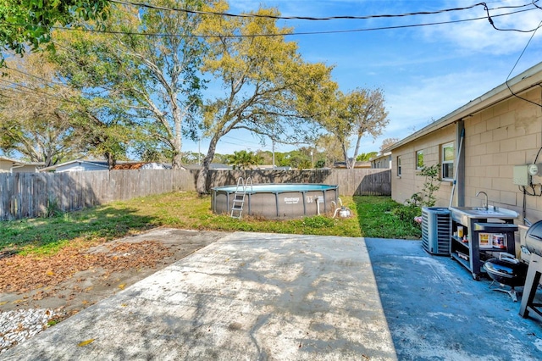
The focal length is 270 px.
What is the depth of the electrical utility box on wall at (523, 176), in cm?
343.0
